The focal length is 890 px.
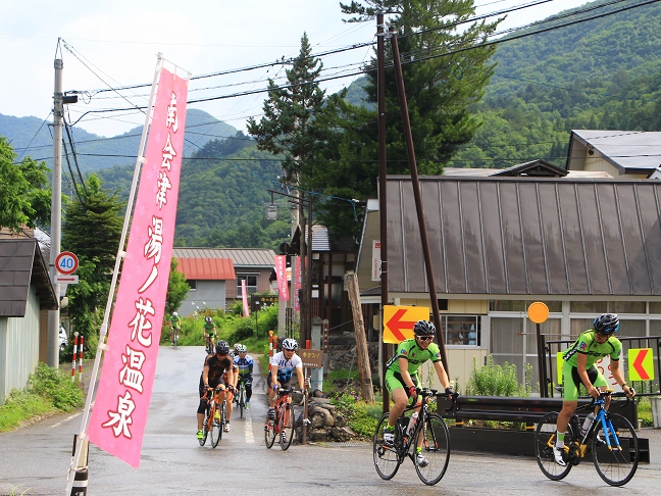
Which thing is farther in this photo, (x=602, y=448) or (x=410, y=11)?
(x=410, y=11)

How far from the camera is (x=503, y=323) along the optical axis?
964 inches

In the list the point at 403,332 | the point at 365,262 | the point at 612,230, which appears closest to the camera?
the point at 403,332

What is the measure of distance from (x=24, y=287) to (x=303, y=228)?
710 inches

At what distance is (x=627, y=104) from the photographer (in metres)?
61.5

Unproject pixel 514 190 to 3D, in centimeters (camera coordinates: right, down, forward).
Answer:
(533, -167, 2568)

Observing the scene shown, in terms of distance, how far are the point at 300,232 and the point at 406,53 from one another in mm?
14963

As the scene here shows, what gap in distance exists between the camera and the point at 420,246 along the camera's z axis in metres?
24.6

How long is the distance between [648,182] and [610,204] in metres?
1.45

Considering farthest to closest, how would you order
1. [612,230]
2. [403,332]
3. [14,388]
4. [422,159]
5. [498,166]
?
1. [498,166]
2. [422,159]
3. [612,230]
4. [14,388]
5. [403,332]

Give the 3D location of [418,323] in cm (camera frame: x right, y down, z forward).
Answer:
(100, 85, 1003)

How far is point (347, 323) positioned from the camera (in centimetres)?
4190

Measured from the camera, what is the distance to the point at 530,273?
80.2 feet

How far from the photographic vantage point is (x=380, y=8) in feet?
121

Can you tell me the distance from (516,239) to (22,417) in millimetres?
13700

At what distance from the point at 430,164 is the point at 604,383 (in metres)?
25.3

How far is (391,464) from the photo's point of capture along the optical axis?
1015 centimetres

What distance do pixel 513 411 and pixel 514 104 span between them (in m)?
68.3

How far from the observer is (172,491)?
9.08 metres

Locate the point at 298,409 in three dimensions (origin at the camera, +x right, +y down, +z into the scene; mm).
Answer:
(-605, 3044, 16759)

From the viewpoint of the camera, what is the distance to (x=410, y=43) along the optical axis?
3524 cm

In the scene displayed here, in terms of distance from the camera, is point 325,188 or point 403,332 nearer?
point 403,332

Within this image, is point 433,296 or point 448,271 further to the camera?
point 448,271
